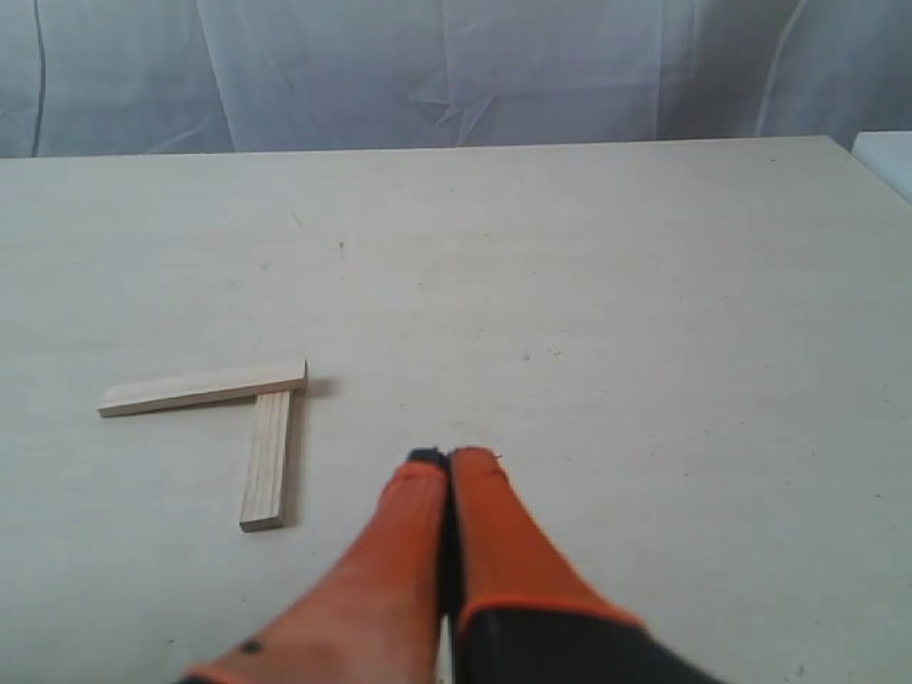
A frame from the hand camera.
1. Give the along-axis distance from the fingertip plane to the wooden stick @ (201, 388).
The wooden stick @ (201, 388): 25.0 cm.
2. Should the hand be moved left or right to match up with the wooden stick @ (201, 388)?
From what I can see, left.
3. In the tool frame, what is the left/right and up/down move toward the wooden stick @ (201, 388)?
It's 13.6 cm to the left and 10.2 cm down in the gripper's frame.
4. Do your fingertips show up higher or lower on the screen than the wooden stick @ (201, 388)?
In the picture, the fingertips appear lower than the wooden stick @ (201, 388).
